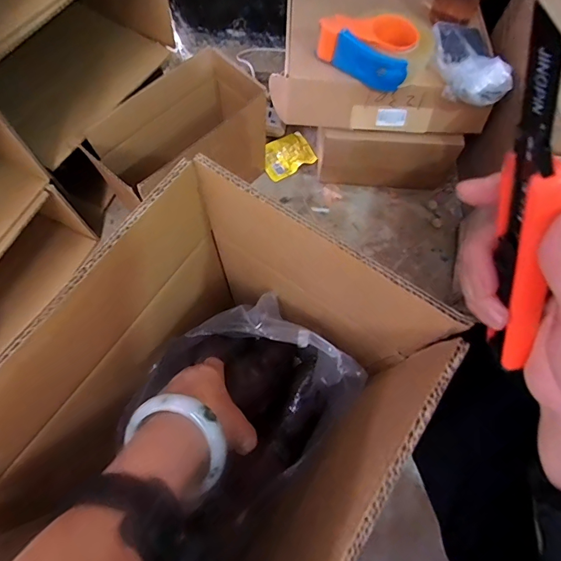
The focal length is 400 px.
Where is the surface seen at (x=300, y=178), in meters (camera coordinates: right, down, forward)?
(0.043, -0.215, 0.838)

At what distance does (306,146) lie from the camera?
0.858 m

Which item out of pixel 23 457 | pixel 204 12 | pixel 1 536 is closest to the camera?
pixel 23 457

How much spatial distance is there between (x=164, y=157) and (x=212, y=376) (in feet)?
1.786

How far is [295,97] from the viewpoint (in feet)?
2.207

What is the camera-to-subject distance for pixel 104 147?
0.622 meters

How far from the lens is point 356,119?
27.32 inches

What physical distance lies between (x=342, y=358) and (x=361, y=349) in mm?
26

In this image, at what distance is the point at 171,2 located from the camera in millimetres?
795

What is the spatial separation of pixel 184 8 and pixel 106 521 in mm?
920

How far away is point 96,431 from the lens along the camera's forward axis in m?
0.388

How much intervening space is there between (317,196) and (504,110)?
1.194 feet

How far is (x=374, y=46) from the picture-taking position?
0.611m

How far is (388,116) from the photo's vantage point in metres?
0.687

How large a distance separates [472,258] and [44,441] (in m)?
0.328

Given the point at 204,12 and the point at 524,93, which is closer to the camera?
the point at 524,93

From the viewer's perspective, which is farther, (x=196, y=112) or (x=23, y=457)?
(x=196, y=112)

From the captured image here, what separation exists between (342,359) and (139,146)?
0.537 m

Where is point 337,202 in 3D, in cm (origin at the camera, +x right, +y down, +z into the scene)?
(11.7, -16.3, 82.7)

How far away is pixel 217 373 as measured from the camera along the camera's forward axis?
34.5 centimetres

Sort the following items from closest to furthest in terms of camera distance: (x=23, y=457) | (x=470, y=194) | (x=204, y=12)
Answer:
1. (x=470, y=194)
2. (x=23, y=457)
3. (x=204, y=12)

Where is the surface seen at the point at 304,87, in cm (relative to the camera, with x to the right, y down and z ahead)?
(3.9, -32.3, 65.8)

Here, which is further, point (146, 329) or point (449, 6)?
point (449, 6)
